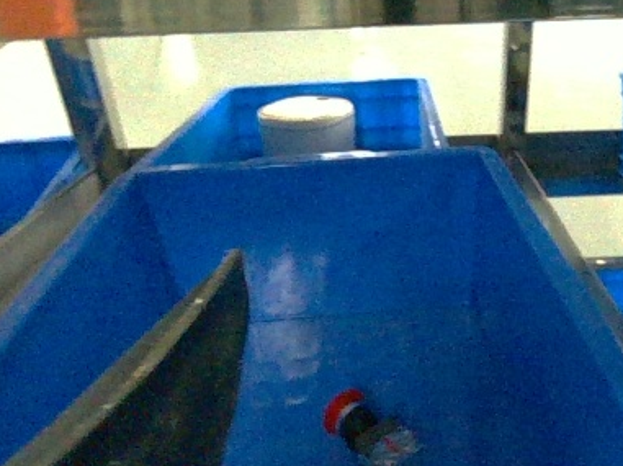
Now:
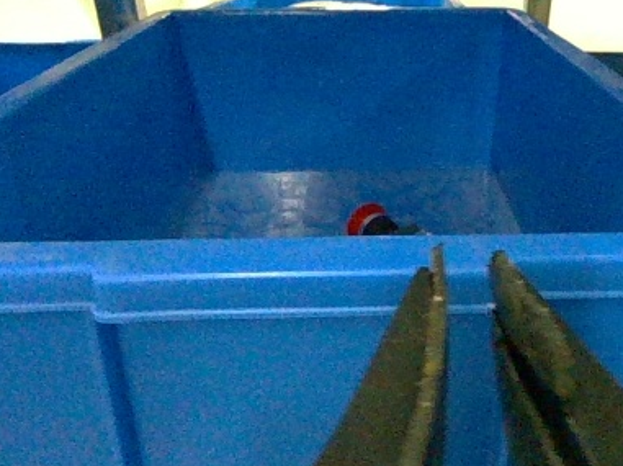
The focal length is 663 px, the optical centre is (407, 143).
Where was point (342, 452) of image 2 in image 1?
on the gripper
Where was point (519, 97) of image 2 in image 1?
[497, 255]
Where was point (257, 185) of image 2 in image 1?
hidden
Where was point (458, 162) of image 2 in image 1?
[440, 300]
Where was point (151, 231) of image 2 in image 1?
hidden
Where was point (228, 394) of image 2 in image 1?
out of view
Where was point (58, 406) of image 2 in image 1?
out of view
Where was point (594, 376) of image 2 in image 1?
on the gripper
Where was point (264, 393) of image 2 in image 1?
out of view
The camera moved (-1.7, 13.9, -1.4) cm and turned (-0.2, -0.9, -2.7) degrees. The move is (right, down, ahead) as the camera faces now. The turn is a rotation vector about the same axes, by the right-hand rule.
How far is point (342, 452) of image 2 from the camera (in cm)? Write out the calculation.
In image 1: it moves with the camera, so can't triangulate
Depth: about 6.5 cm
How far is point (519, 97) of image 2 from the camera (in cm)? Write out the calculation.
In image 1: (497, 255)
Lens distortion: small
With the camera's turn undone = (497, 255) rotated by (0.2, 0.9, 2.7) degrees = (502, 257)
Parallax in y = 257 - 97 = 160 px
Pixels from centre = 257 - 143 = 114 px
Depth = (focal length * move down - pixels from centre * move ahead) / parallax = (663 * 13.9 - 114 * (-1.4)) / 160 = (9215.7 - (-159.6)) / 160 = 9375.3 / 160 = 58.6 cm
